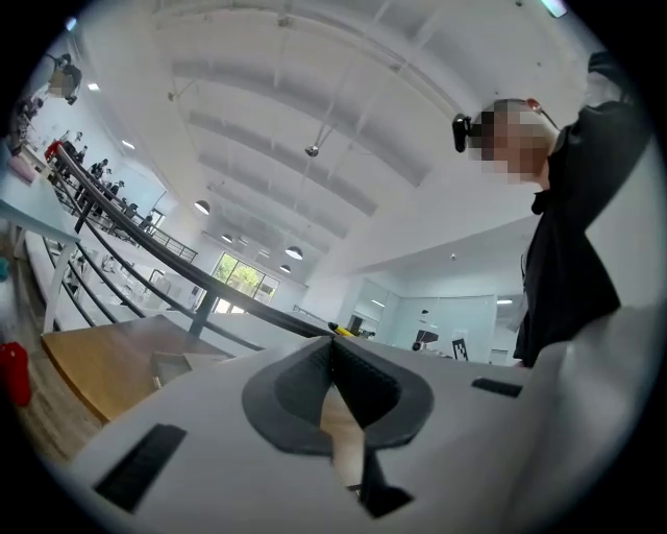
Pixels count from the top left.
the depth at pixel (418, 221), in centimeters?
That's 201 centimeters.
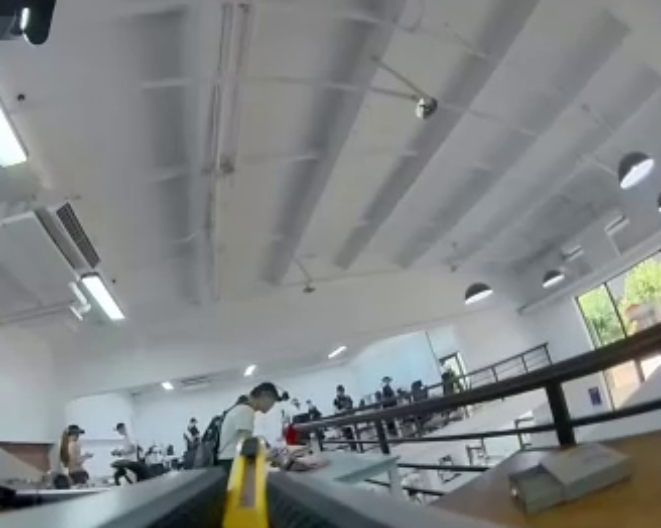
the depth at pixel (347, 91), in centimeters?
That's 289 centimeters.
